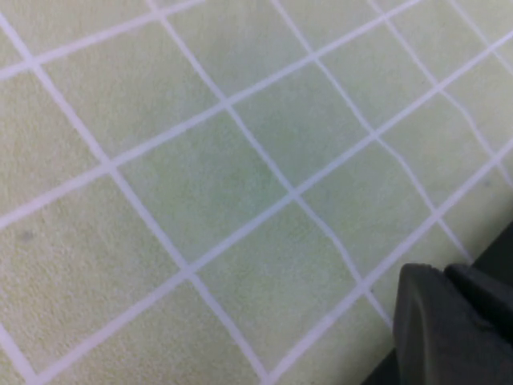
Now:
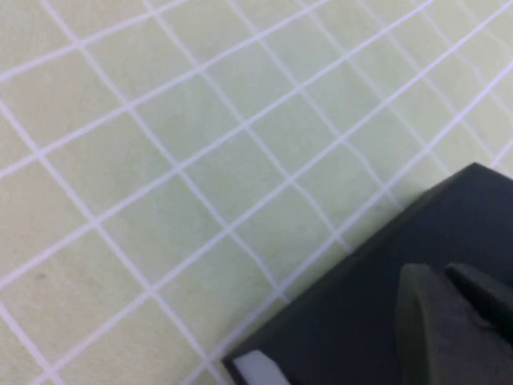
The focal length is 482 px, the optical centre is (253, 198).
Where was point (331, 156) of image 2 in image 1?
[430, 111]
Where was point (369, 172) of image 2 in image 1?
[476, 138]
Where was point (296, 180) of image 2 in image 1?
[383, 137]
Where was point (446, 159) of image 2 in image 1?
out of view
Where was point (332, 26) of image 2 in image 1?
out of view
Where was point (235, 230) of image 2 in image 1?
[303, 196]
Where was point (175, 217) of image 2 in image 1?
[221, 172]
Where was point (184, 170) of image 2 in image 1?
[234, 107]
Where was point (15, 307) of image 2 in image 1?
out of view
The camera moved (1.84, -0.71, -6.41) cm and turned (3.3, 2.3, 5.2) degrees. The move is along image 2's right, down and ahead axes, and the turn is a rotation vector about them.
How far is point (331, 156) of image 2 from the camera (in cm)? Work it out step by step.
Same point in image 1: (430, 111)
Lens distortion: small
Corrected for the turn = (430, 111) rotated by (-3.3, -2.3, -5.2) degrees = (400, 126)
Disparity in x = 400 - 331 = 69 px
Pixels from centre = 400 - 253 = 147 px
Depth = (focal length · move right - pixels from centre · move ahead) / disparity = (482 · 1.84 - 147 · (-6.41)) / 69 = (886.88 - (-942.27)) / 69 = 1829.15 / 69 = 26.5 cm
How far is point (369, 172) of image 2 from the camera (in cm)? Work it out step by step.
Same point in image 1: (476, 138)
Lens distortion: small
Corrected for the turn = (476, 138) rotated by (-3.3, -2.3, -5.2) degrees = (447, 148)
Disparity in x = 447 - 369 = 78 px
Pixels from centre = 447 - 253 = 194 px
Depth = (focal length · move right - pixels from centre · move ahead) / disparity = (482 · 1.84 - 194 · (-6.41)) / 78 = (886.88 - (-1243.54)) / 78 = 2130.42 / 78 = 27.3 cm
